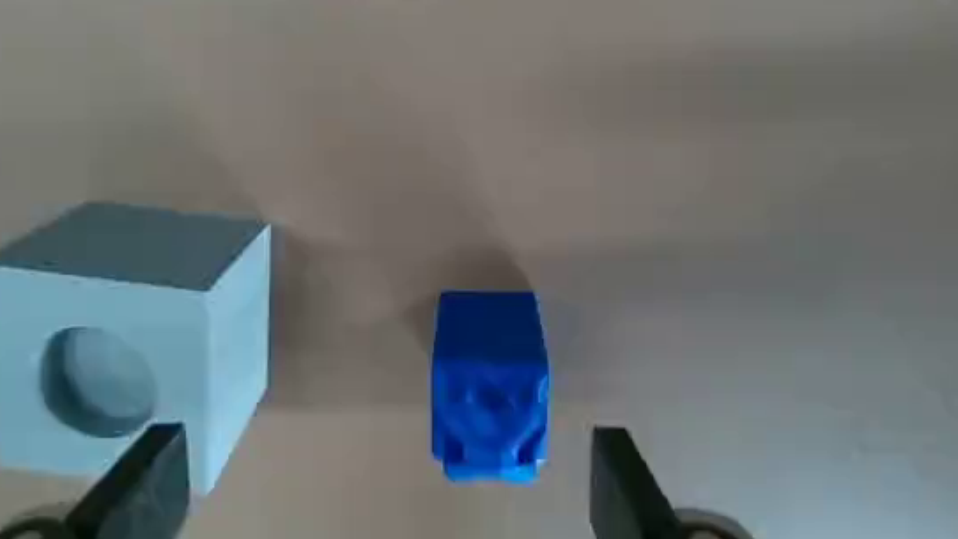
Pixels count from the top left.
Operator: Is the gripper pointing at the blue toy @ (491,359) tightly enough, meaning within 1.5 centimeters?
[A] Yes [B] No
Robot: [B] No
